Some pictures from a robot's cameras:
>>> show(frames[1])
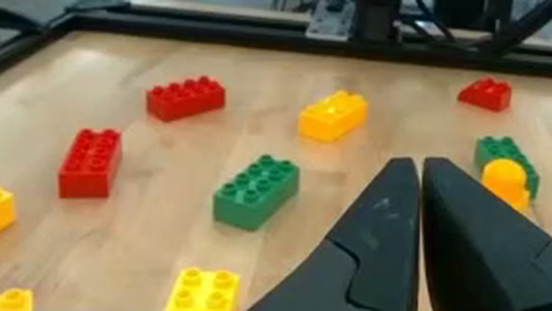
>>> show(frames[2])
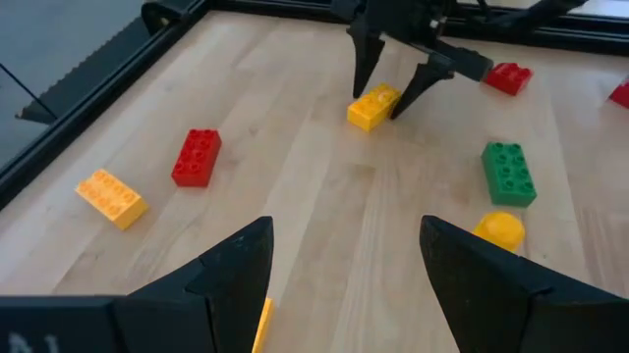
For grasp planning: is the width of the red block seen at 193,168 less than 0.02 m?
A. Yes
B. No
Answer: B.
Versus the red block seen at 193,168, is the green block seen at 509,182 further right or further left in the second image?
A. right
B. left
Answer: A.
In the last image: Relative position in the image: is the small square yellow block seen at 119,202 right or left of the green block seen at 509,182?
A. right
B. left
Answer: B.
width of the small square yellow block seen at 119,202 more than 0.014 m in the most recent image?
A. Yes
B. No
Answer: A.
